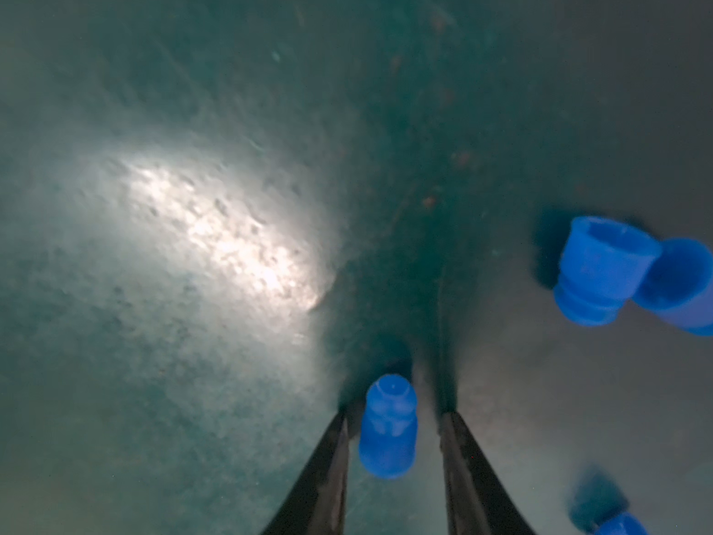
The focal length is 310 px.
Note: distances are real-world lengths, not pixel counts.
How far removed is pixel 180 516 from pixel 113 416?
0.047 metres

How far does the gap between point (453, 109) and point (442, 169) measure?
0.011m

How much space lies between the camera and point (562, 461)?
0.313ft

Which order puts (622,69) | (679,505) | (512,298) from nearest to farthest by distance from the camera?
(622,69) → (512,298) → (679,505)

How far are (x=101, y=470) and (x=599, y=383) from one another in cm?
16.3

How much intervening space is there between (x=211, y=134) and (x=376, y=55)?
3.8cm

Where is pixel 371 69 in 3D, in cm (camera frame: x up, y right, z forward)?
(3.7, 0.3, 6.1)

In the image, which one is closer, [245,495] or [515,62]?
[515,62]

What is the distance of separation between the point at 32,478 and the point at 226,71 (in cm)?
14.6

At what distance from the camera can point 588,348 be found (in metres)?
0.079

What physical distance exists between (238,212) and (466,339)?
65 mm

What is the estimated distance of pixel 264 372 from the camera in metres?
0.094

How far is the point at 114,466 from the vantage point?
11.6 cm

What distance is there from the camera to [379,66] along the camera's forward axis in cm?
6.1

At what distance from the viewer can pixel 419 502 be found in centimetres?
10.9

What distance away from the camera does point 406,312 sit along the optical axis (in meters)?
0.081

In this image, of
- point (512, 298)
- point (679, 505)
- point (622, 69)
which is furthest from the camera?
point (679, 505)

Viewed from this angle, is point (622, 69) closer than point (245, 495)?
Yes

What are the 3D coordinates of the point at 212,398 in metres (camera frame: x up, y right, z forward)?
(-0.036, -0.043, 0.100)

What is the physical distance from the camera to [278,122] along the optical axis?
0.220 feet

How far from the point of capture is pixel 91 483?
0.121 m

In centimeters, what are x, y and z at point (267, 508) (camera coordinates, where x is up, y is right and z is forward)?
(-8.1, -3.1, 11.8)

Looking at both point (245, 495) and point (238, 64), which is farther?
point (245, 495)
